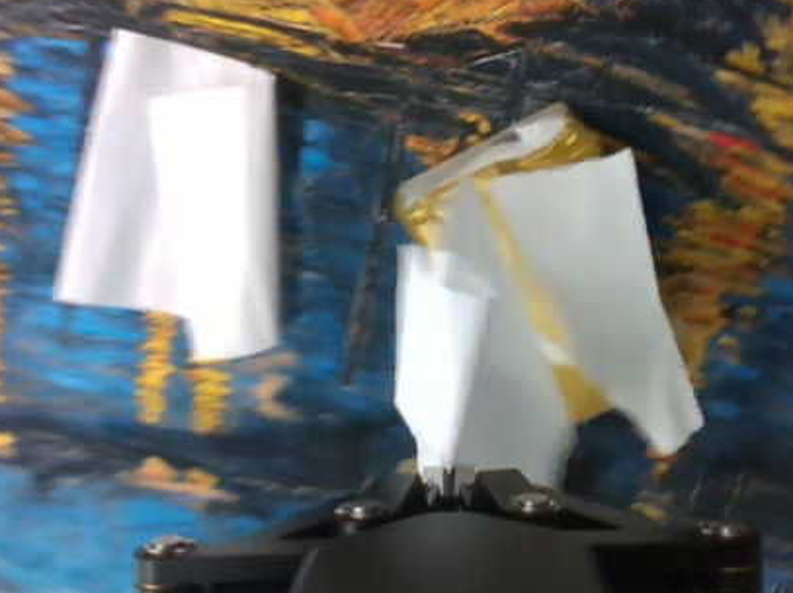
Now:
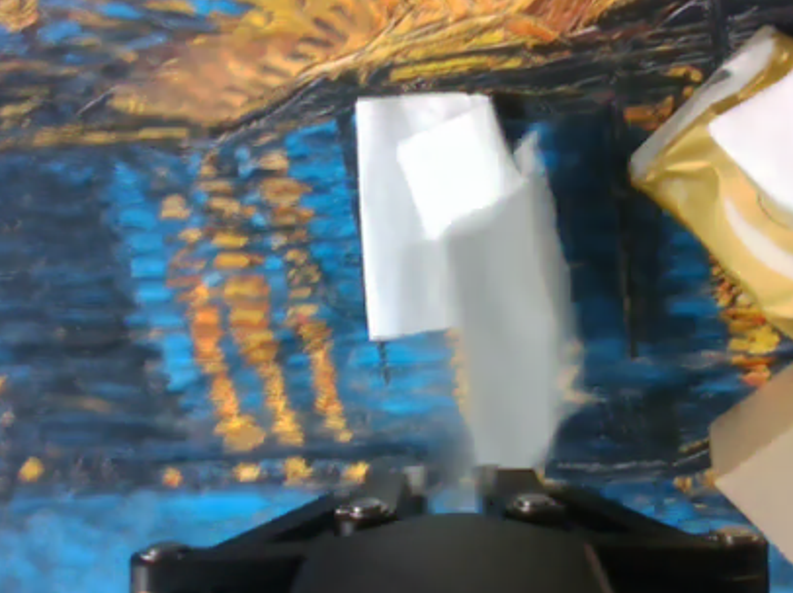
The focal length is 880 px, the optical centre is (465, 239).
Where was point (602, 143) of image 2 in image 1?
[376, 162]
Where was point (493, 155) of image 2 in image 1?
[260, 138]
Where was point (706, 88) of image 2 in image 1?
[493, 143]
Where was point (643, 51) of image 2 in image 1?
[442, 86]
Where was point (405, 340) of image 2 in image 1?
[97, 310]
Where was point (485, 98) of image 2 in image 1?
[268, 76]
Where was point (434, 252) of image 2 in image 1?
[159, 222]
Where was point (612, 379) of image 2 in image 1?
[316, 401]
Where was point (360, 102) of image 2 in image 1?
[121, 32]
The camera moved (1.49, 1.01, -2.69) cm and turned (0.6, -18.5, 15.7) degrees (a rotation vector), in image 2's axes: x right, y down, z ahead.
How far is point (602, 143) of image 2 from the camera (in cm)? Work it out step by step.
Same point in image 1: (376, 162)
Lens distortion: small
With the camera's turn undone = (376, 162) rotated by (-0.6, 18.5, -15.7) degrees = (643, 158)
Disparity in x = 643 - 602 = 41 px
Pixels from centre = 643 - 465 = 178 px
Depth = (focal length * move right - pixels from centre * move ahead) / disparity = (880 * 1.49 - 178 * (-2.69)) / 41 = (1311.2 - (-478.82)) / 41 = 1790.02 / 41 = 43.7 cm
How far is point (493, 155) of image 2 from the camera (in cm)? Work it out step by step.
Same point in image 1: (260, 138)
Lens distortion: small
With the camera's turn undone = (260, 138) rotated by (-0.6, 18.5, -15.7) degrees = (527, 169)
Disparity in x = 527 - 493 = 34 px
Pixels from centre = 527 - 465 = 62 px
Depth = (focal length * move right - pixels from centre * move ahead) / disparity = (880 * 1.49 - 62 * (-2.69)) / 34 = (1311.2 - (-166.78)) / 34 = 1477.98 / 34 = 43.5 cm
